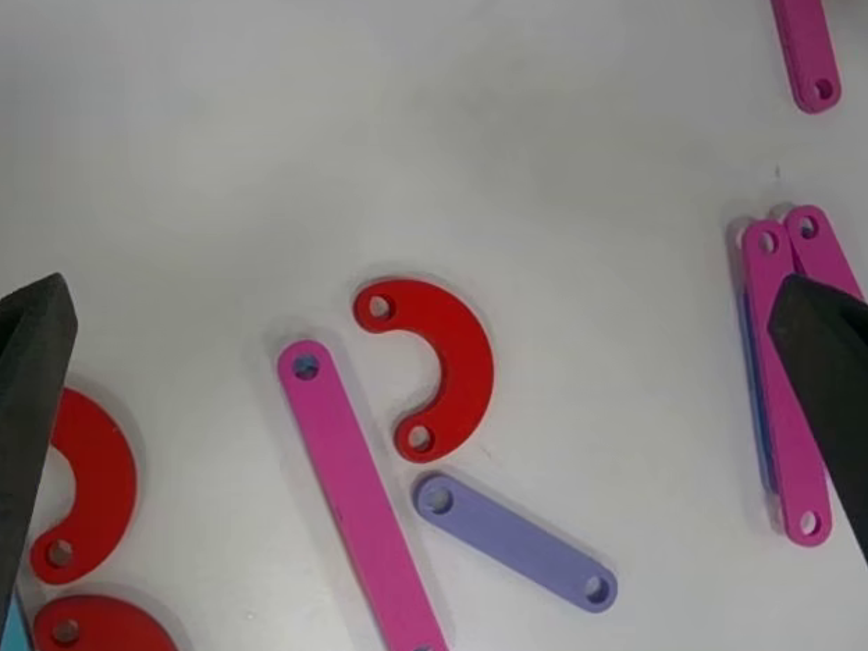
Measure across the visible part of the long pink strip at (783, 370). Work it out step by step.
Actual size ≈ 13.0 cm
Edge pixels: (761, 221), (809, 546)
Apparent size = √((809 - 761)² + (546 - 221)²) = 329 px
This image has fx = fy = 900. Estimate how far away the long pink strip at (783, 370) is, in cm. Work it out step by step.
Distance = focal length · actual size / apparent size = 900 · 13.0 / 329 = 35.6 cm
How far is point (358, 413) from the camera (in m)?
0.333
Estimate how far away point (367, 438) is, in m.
0.333
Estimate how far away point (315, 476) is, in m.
0.328
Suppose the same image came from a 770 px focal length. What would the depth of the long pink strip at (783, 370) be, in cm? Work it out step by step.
Distance = focal length · actual size / apparent size = 770 · 13.0 / 329 = 30.4 cm
